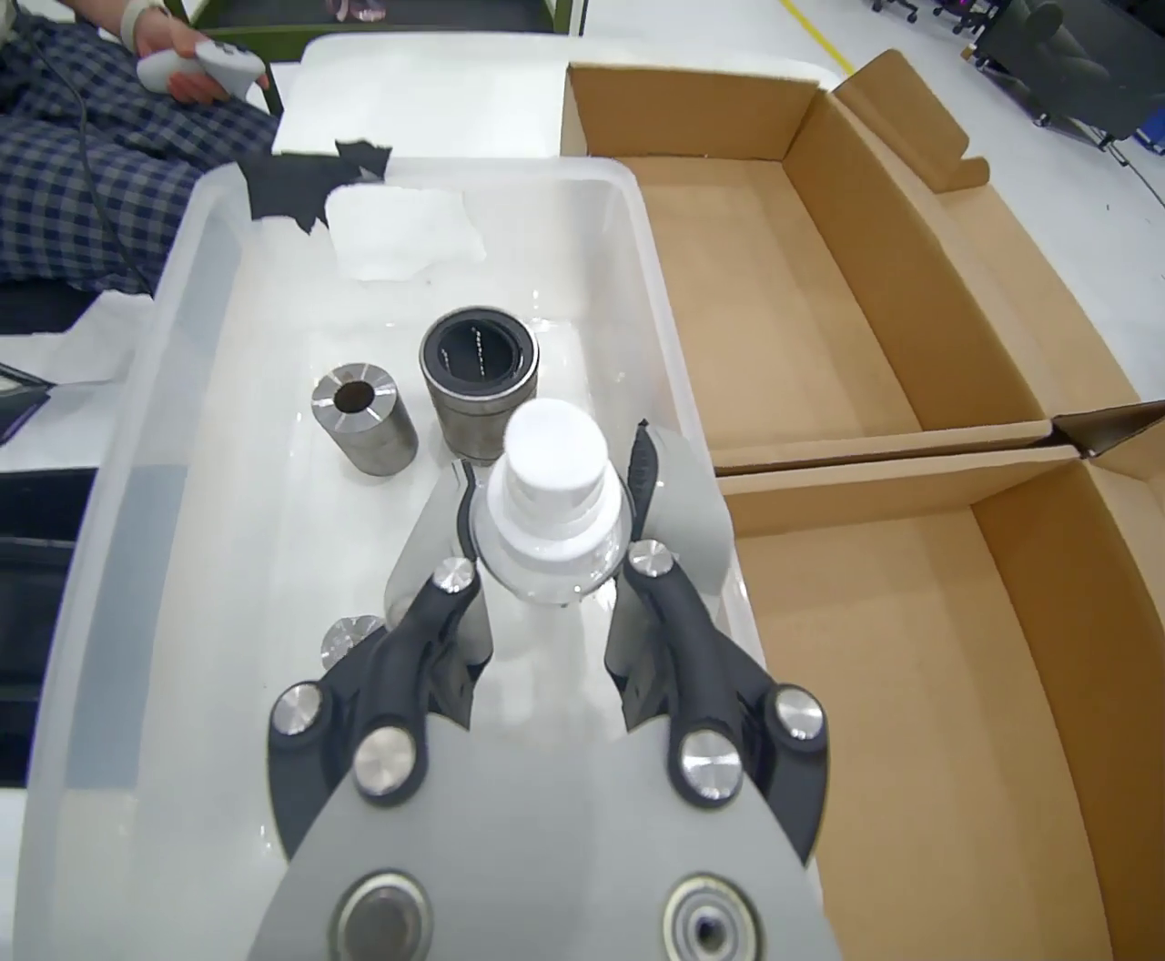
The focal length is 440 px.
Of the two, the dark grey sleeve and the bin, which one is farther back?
The dark grey sleeve is the more distant one.

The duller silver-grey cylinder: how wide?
My estimate is 38 millimeters.

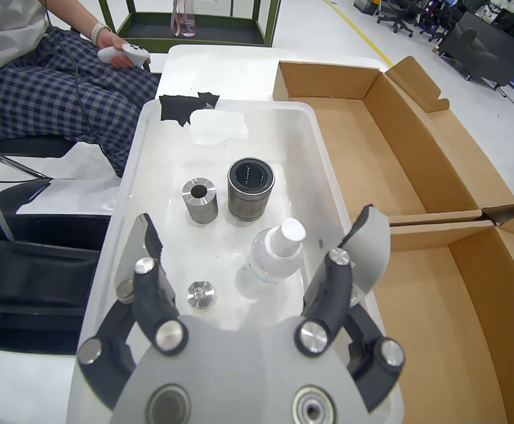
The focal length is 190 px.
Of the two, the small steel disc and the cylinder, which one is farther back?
The cylinder is the more distant one.

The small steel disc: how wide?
My estimate is 26 millimeters.

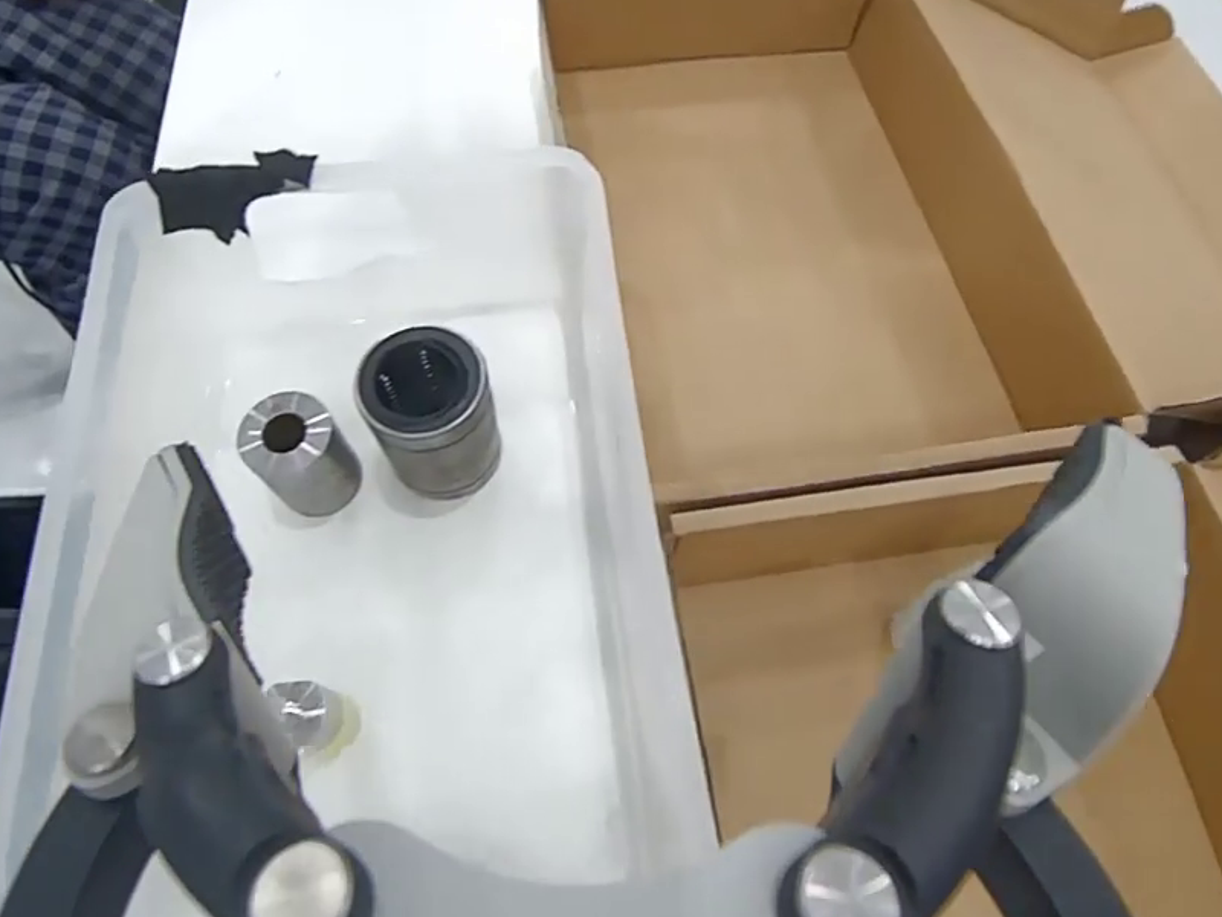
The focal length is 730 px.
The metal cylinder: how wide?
My estimate is 37 millimeters.

